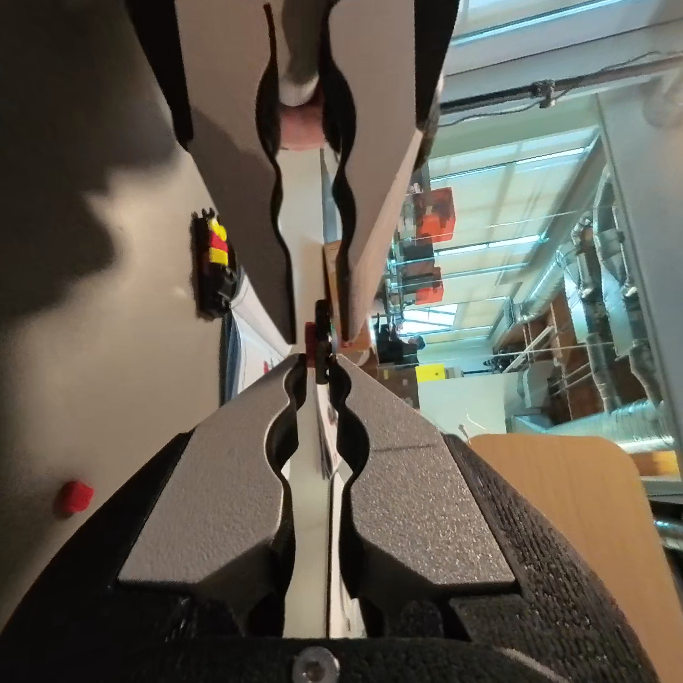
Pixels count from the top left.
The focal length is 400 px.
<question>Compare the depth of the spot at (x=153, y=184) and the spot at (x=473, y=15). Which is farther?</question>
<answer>the spot at (x=473, y=15)</answer>
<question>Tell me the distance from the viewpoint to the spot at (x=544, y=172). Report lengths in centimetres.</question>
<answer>approximately 468.4 cm</answer>
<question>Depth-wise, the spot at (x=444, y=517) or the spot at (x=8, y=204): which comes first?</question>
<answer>the spot at (x=444, y=517)</answer>
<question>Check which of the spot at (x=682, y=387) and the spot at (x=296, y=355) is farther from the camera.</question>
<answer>the spot at (x=682, y=387)</answer>
